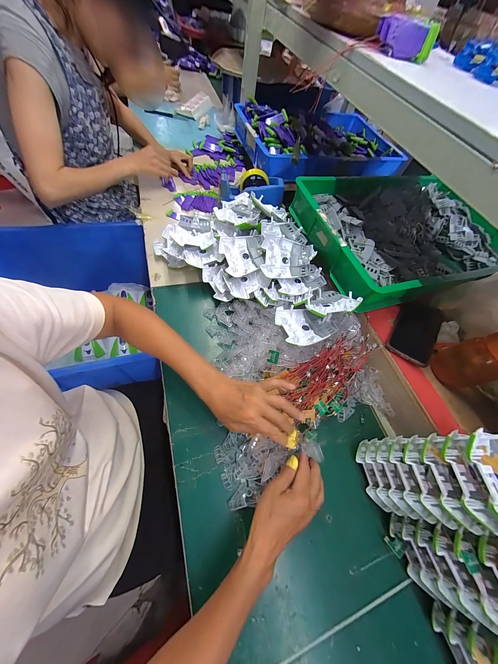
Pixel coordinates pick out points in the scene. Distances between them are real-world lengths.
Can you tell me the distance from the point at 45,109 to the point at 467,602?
1.087 metres

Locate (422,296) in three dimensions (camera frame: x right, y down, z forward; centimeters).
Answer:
(40.7, -8.4, 49.9)

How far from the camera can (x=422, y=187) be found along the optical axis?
0.628 meters

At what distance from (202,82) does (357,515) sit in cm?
205.3

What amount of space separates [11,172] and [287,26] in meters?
1.769

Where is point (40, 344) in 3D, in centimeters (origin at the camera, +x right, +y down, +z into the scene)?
(-24.2, 1.4, 24.7)

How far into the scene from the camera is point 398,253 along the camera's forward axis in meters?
0.481

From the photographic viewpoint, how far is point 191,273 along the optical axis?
55.4 centimetres

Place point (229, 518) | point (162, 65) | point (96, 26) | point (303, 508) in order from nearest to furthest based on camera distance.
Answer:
point (303, 508)
point (229, 518)
point (96, 26)
point (162, 65)

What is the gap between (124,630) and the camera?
28.94 inches

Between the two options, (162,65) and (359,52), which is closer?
(359,52)

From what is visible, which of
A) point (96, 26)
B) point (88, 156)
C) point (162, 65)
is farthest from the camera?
point (162, 65)

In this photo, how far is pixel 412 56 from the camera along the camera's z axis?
0.406 metres

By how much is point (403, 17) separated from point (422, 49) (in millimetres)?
65

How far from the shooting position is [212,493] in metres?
0.345

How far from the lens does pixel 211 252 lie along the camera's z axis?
20.56 inches

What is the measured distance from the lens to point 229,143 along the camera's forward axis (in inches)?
34.51

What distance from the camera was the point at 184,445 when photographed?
1.217 ft

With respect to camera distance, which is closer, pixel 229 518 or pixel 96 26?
pixel 229 518

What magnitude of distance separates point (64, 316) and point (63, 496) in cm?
23.1

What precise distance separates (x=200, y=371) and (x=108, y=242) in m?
0.629

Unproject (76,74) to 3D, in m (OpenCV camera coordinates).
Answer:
(-0.416, -0.619, 0.512)

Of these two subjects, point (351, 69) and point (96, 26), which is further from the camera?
point (96, 26)
